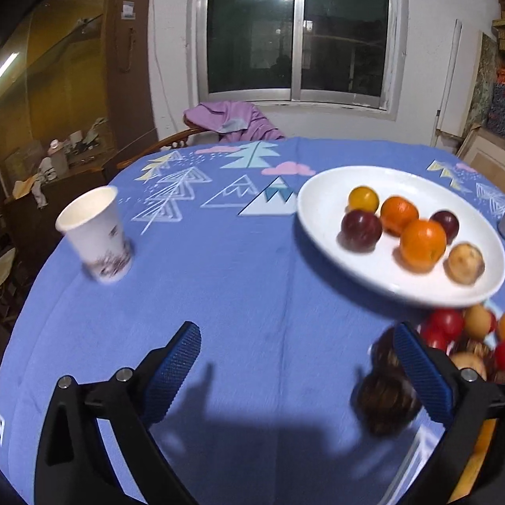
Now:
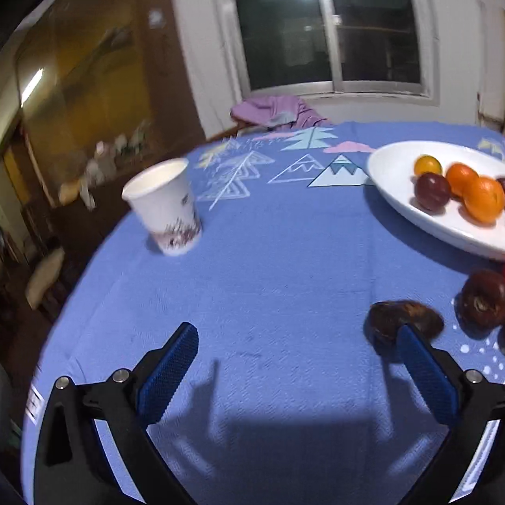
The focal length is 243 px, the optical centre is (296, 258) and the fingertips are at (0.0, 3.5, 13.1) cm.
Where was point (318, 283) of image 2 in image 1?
[233, 327]
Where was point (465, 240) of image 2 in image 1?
[389, 290]
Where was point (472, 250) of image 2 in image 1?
[397, 300]
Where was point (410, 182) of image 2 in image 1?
[343, 214]
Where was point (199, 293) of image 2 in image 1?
[127, 328]
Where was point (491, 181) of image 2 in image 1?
[427, 224]
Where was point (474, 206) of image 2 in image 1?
[406, 249]
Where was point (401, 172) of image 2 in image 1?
[336, 201]
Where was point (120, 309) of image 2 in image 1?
[60, 339]
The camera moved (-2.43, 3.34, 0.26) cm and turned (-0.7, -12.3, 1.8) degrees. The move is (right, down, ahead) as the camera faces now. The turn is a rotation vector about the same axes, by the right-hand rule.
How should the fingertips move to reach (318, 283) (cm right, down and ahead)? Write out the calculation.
Match in image 1: (233, 327)
Lens distortion: too large to triangulate
Estimated depth ≈ 18.3 cm
Right of the camera = (x − centre x) × depth / focal length = (318 − 296) × 18.3 / 243 = 1.7 cm
Down from the camera = (y − centre y) × depth / focal length = (283 − 258) × 18.3 / 243 = 1.9 cm
Offset = (right, down, depth) − fingertips = (1.7, 1.9, 18.3) − (0.0, 3.5, 13.1) = (1.7, -1.6, 5.2) cm
If I closed now, would that point be between the fingertips? no
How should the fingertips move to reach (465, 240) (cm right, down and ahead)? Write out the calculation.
Match in image 1: (389, 290)
Lens distortion: too large to triangulate
Estimated depth ≈ 14.6 cm
Right of the camera ≈ 12.3 cm
Down from the camera ≈ -1.3 cm
Offset = (right, down, depth) − fingertips = (12.3, -1.3, 14.6) − (0.0, 3.5, 13.1) = (12.3, -4.8, 1.5) cm
If I closed now, would that point be between the fingertips? no
